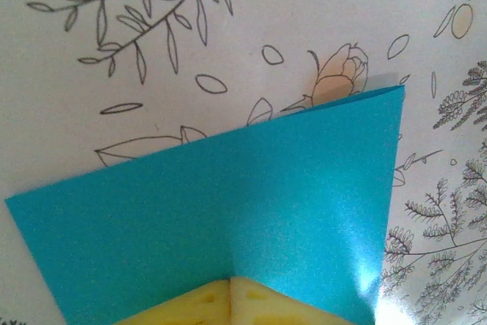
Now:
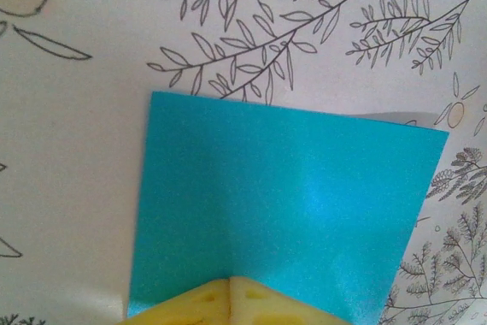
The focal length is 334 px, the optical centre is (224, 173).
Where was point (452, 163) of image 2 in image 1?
[464, 83]
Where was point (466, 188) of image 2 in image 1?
[485, 111]
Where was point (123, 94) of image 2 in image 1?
[7, 48]
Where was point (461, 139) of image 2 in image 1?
[473, 51]
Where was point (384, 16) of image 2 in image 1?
out of view
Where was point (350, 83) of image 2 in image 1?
out of view
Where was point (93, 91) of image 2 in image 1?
out of view
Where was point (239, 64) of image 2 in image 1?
out of view
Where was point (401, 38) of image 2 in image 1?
out of view
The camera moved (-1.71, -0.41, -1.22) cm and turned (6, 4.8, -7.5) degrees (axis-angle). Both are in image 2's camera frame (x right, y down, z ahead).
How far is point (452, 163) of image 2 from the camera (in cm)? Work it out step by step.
Match in image 1: (464, 83)
Lens distortion: small
With the camera's turn undone = (464, 83) rotated by (-6, -4.8, 7.5) degrees = (427, 151)
Shift in x = 427 - 452 = -25 px
Pixels from centre = 427 - 224 = 203 px
Depth = (focal length × move right - pixels from centre × move ahead) / shift = (334 × (-1.71) - 203 × (-1.22)) / (-25) = (-571.14 - (-247.66)) / (-25) = -323.48 / (-25) = 12.9 cm
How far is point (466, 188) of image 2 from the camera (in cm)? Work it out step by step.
Match in image 1: (485, 111)
Lens distortion: small
With the camera's turn undone = (485, 111) rotated by (-6, -4.8, 7.5) degrees = (444, 179)
Shift in x = 444 - 466 = -22 px
Pixels from centre = 444 - 224 = 220 px
Depth = (focal length × move right - pixels from centre × move ahead) / shift = (334 × (-1.71) - 220 × (-1.22)) / (-22) = (-571.14 - (-268.4)) / (-22) = -302.74 / (-22) = 13.8 cm
